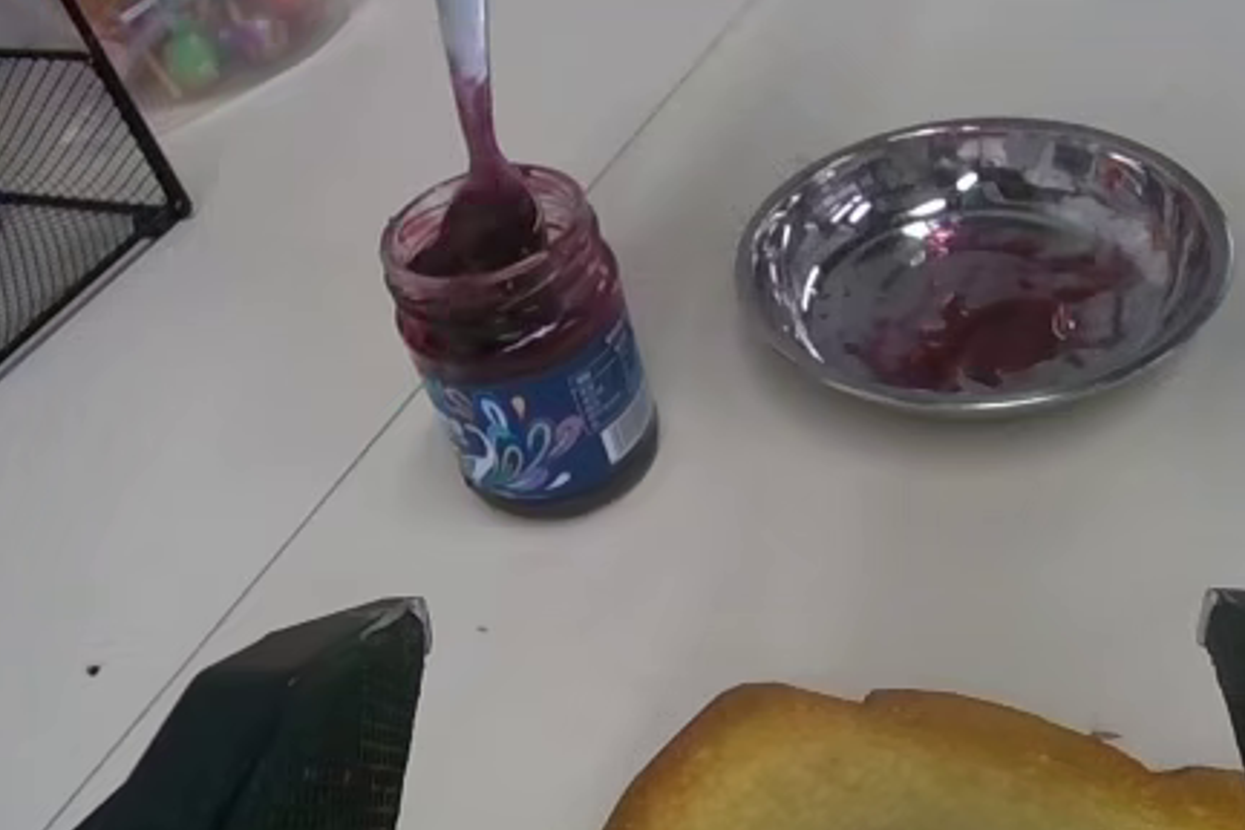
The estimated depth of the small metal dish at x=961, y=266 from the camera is 36 cm.
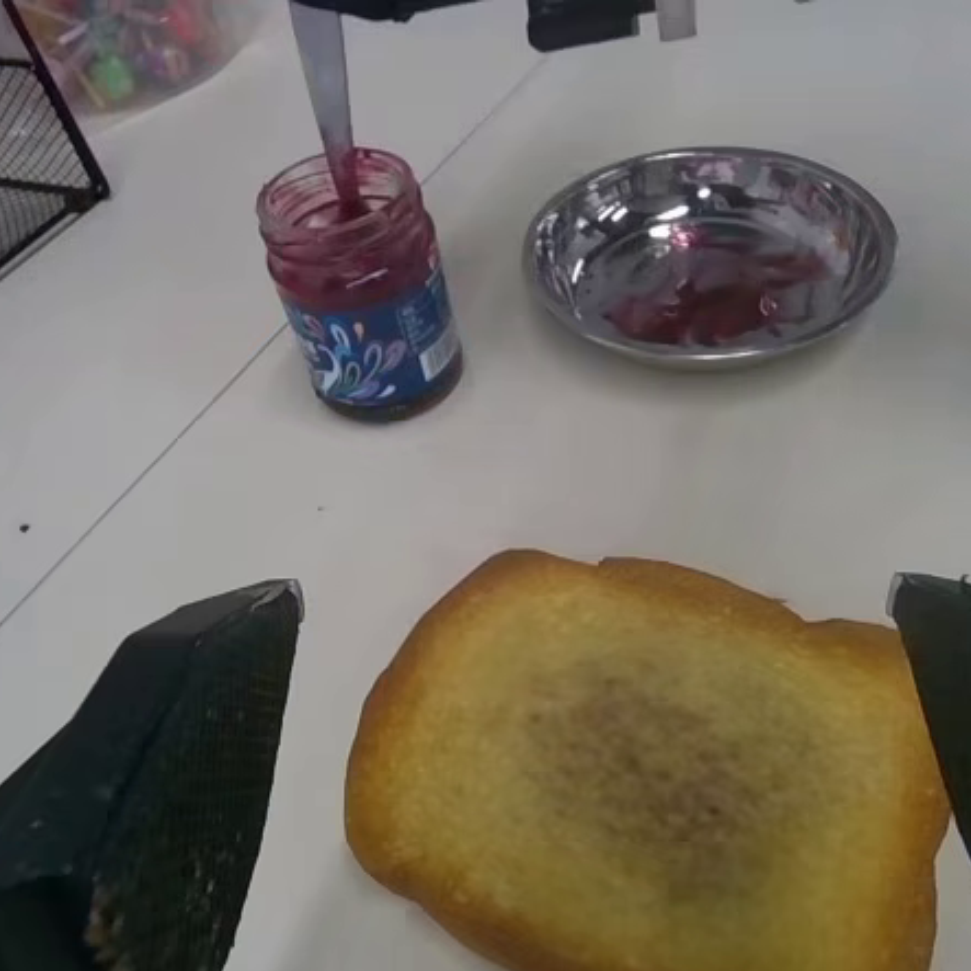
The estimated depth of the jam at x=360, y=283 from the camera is 27 cm.
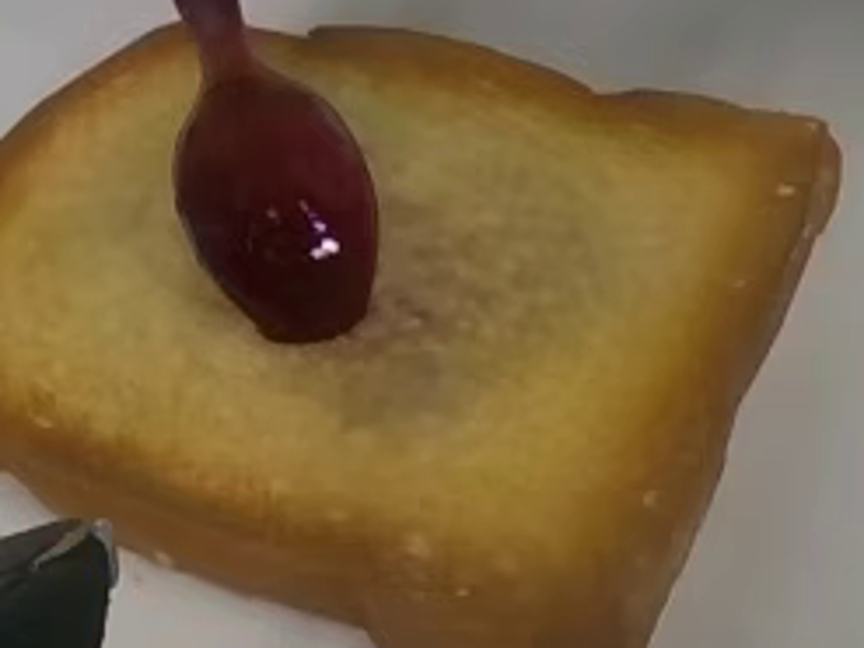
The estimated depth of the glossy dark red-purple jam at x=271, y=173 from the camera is 20 cm.
